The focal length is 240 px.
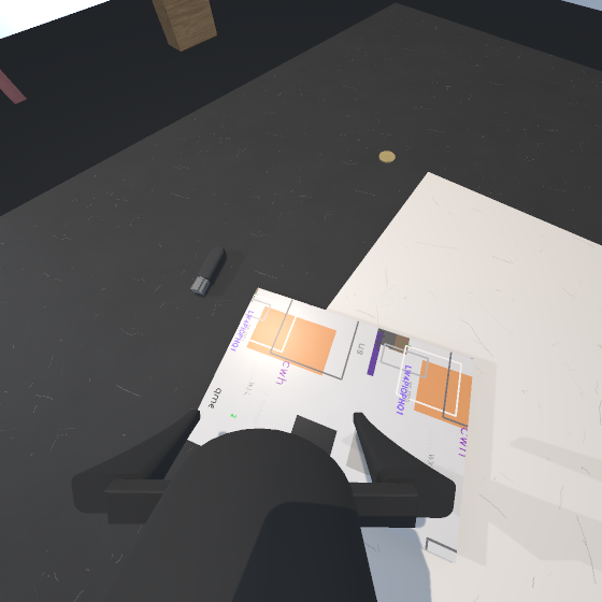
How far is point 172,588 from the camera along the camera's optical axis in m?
0.046

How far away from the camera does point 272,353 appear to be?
213 millimetres

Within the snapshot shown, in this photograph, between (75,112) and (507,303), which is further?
(75,112)

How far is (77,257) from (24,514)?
22.9 centimetres

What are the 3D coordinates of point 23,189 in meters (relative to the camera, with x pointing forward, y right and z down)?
(1.564, -1.776, -0.711)

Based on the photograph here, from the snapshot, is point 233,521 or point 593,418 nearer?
point 233,521

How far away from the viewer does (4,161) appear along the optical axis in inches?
66.02

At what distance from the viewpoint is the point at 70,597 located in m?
0.162

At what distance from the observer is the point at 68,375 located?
0.220 meters

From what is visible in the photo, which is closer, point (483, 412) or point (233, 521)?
point (233, 521)

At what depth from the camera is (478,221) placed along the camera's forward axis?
277 millimetres

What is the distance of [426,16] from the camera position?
486 millimetres

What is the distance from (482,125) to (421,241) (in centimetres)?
23.6

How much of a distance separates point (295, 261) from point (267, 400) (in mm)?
140

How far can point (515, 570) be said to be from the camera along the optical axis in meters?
0.161

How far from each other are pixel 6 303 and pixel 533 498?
0.495 m

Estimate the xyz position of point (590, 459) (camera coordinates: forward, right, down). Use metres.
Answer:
(0.185, 0.219, 0.120)
